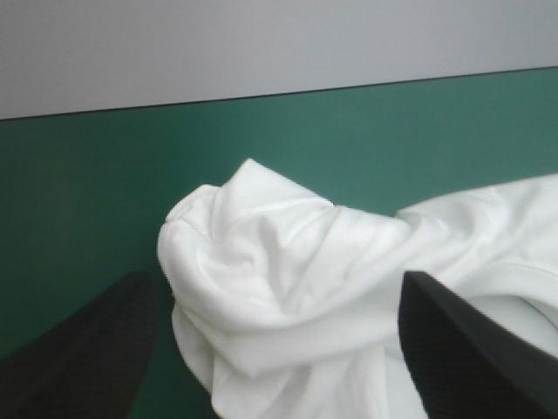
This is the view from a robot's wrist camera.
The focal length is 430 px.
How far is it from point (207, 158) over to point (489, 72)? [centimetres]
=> 24.5 cm.
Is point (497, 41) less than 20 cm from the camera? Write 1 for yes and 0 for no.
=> 0
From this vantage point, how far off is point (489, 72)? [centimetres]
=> 36.3 cm.
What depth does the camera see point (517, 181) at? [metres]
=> 0.325 m.
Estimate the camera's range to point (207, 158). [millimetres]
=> 331 mm.
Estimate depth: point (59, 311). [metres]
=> 0.288 m.
